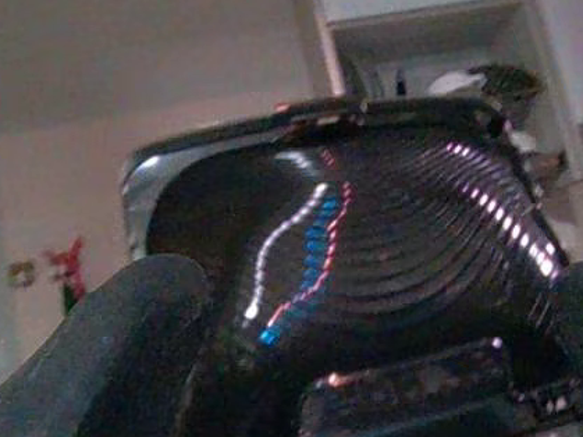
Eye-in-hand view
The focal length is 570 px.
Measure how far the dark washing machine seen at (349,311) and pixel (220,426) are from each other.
165 mm.
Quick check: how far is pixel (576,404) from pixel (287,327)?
304 mm.
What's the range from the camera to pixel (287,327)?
559 mm.
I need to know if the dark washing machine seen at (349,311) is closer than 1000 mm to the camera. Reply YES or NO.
YES.
